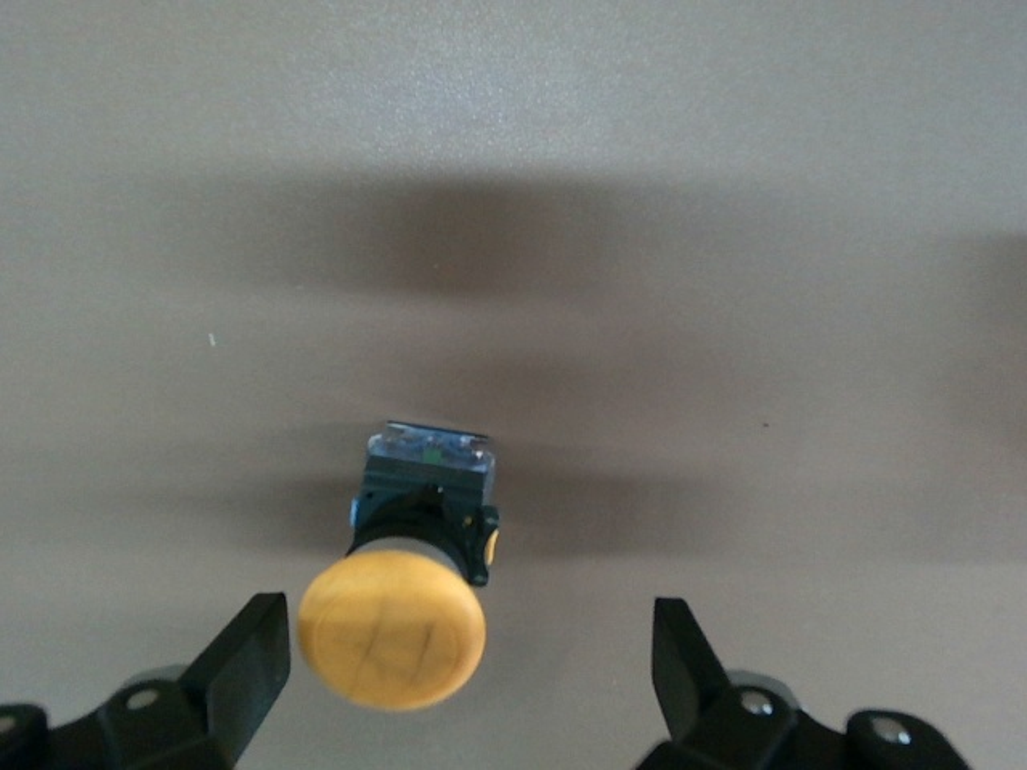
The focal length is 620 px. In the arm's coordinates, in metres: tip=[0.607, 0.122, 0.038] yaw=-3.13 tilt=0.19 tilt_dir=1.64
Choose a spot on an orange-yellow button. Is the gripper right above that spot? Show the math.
Orange-yellow button: pixel (390, 631)
Spot straight below the gripper: (481, 530)
Offset right in the image ~ -0.015 m
Offset up in the image ~ 0.023 m (measured parallel to the ground, though from here the point appears below the landing spot)
Image right, in the arm's axes = (cos(yaw), sin(yaw)) = (cos(-3.13), sin(-3.13)) = (-1.000, -0.012)
Image up, in the arm's axes = (-sin(yaw), cos(yaw)) = (0.012, -1.000)
Move = offset right * image right + offset up * image up = -0.015 * (-1.000, -0.012) + 0.023 * (0.012, -1.000) = (0.015, -0.023) m
Goal = tip + move = (0.607, 0.122) + (0.015, -0.023) = (0.622, 0.099) m
Length of the move = sqrt(0.015**2 + (-0.023)**2) = 0.027 m
Lined up (within 0.02 m)? 0.027 >= 0.02, so no
